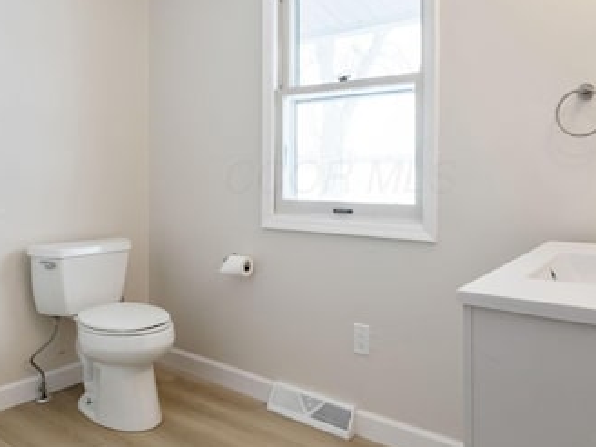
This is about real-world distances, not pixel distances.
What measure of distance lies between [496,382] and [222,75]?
1962 mm

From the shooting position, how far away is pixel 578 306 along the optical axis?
0.92 m

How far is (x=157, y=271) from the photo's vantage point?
2.95m

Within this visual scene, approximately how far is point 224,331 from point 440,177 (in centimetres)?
137

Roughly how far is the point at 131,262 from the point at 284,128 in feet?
3.93

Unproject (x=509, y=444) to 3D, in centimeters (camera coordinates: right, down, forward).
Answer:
(42, 44, 103)

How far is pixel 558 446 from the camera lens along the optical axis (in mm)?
972

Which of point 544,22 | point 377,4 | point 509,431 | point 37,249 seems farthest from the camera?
point 37,249

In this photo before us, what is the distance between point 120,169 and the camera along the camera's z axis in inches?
111

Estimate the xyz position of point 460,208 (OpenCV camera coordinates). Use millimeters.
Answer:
(588, -60, 1799)

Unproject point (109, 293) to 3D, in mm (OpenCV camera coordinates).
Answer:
(-889, 321, 2583)

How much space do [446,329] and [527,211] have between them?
525 millimetres

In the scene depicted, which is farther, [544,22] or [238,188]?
[238,188]

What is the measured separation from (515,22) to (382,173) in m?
0.76

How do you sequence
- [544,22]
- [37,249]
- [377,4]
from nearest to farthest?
[544,22]
[377,4]
[37,249]

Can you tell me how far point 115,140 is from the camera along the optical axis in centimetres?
279

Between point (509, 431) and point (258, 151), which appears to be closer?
point (509, 431)

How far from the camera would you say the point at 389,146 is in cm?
204

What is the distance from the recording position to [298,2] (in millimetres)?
2299

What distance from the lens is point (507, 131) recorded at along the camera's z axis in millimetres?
1673

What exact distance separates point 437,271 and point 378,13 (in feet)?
3.53

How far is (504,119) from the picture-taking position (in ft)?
5.50

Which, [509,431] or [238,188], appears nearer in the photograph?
[509,431]
